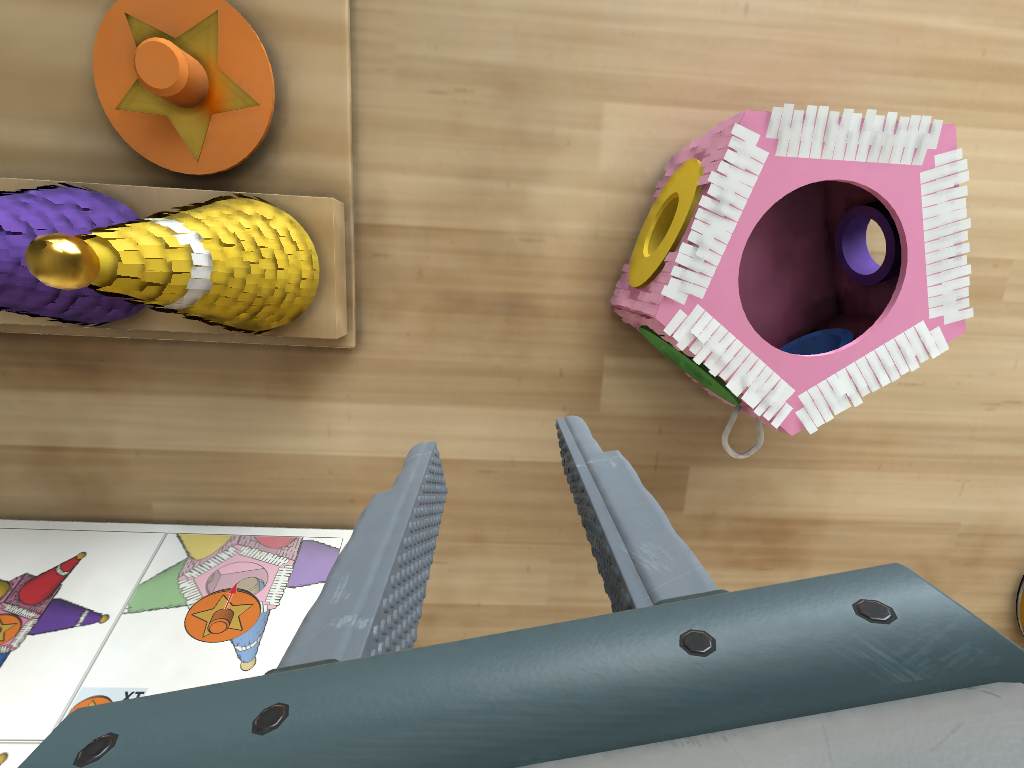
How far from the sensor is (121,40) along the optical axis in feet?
0.944

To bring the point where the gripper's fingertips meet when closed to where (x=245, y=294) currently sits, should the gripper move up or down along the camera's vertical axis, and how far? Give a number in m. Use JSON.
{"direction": "up", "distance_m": 0.078}

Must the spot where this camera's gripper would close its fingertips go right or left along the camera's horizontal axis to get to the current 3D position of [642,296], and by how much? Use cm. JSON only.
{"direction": "right", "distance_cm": 8.3}

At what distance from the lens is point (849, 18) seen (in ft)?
1.049

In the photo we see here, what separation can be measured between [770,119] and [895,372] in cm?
15.6

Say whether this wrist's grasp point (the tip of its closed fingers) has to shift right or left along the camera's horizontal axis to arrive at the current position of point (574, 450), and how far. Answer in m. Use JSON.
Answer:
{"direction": "right", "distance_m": 0.026}

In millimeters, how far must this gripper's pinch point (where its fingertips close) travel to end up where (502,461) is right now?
177

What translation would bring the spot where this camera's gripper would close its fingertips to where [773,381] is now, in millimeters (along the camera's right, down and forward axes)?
(151, -32, 63)

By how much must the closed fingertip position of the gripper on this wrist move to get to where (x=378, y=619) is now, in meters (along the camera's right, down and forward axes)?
(-0.023, 0.019, -0.105)

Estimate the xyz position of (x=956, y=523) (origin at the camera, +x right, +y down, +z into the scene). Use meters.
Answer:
(0.379, 0.119, 0.410)

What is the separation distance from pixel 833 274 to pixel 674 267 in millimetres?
183

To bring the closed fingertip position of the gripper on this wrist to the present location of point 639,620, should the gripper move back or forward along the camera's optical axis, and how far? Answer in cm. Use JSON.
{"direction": "back", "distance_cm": 13.6}

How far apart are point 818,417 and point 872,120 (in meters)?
0.154

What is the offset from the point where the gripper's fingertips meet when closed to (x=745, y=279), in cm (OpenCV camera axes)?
(17.6, -10.7, 14.6)

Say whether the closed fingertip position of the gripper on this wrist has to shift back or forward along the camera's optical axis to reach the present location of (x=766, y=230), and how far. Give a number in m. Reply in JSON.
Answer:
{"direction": "forward", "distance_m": 0.139}

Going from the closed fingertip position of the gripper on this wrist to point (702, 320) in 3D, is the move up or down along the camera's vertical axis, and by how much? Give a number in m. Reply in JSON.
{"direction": "up", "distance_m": 0.065}

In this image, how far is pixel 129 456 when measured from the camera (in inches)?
14.47

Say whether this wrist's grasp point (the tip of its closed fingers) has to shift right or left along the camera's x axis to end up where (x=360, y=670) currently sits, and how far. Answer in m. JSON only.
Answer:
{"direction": "left", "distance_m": 0.017}

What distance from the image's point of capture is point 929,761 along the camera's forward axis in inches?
1.80

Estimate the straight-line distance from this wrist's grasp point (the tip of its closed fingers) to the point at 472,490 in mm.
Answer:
189
